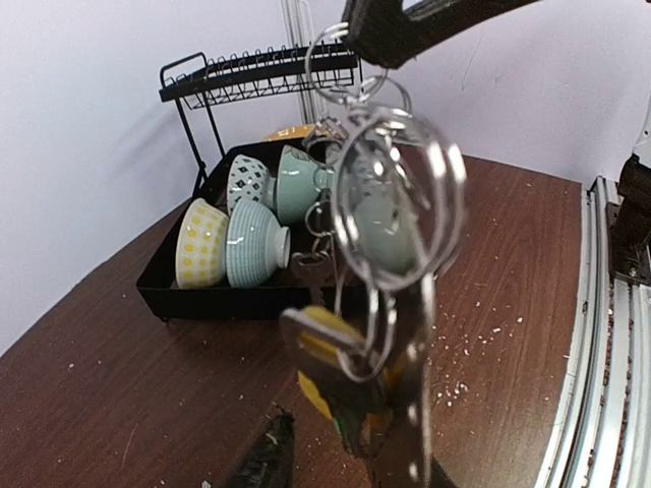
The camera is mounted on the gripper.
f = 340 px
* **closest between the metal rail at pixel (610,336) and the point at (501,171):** metal rail at pixel (610,336)
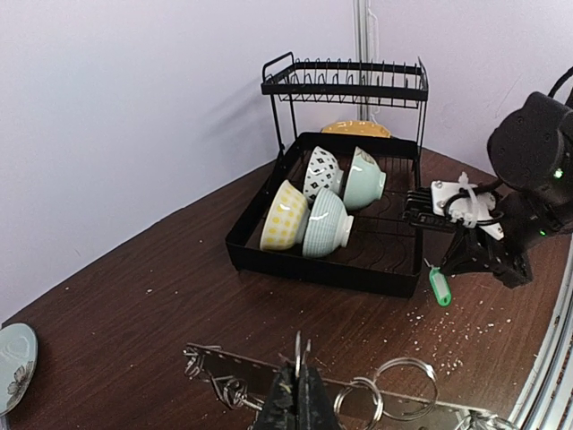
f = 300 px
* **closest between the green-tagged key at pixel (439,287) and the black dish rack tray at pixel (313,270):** green-tagged key
